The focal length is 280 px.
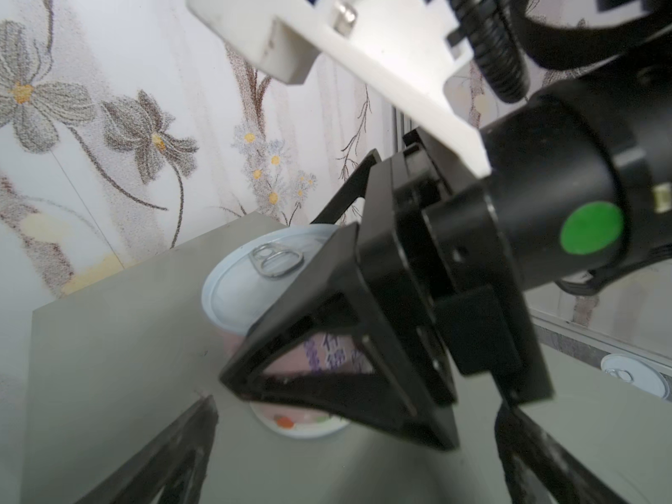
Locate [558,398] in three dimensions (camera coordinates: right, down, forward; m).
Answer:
(0.099, 0.061, 0.120)

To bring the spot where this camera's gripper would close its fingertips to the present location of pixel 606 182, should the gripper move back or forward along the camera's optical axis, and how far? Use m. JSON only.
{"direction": "back", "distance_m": 0.027}

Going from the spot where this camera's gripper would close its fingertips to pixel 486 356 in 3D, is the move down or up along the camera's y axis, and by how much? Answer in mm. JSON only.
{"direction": "up", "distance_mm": 25}

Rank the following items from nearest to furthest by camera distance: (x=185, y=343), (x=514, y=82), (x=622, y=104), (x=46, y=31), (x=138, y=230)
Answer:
(x=622, y=104), (x=514, y=82), (x=185, y=343), (x=46, y=31), (x=138, y=230)

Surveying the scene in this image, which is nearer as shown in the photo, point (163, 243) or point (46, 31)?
point (46, 31)

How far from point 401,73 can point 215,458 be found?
15.8cm

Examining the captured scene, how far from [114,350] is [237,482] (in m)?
0.132

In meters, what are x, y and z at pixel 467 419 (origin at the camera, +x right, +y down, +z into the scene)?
(0.058, 0.069, 0.121)

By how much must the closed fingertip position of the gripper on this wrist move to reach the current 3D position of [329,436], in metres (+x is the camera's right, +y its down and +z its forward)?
(-0.008, 0.026, 0.032)

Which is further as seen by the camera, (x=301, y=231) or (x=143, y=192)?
(x=143, y=192)

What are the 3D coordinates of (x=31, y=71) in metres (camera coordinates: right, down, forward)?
(-0.288, -0.160, 0.285)

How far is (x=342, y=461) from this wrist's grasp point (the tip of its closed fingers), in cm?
3.8

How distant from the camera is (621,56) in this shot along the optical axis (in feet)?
0.250

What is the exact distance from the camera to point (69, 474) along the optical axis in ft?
0.442

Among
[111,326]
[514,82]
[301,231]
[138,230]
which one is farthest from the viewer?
[138,230]

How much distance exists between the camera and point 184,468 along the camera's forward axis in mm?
83

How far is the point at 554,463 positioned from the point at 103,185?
0.440 meters

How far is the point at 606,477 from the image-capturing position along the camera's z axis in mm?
95

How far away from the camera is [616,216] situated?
0.229ft

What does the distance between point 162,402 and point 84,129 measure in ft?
1.024

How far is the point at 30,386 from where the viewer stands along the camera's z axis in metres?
0.182

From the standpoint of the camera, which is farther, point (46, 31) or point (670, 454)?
point (46, 31)

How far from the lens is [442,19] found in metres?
0.078

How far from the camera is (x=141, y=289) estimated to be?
0.819ft

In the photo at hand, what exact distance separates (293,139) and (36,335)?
15.71 inches

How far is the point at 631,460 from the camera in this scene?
98 mm

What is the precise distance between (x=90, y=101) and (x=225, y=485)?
379 millimetres
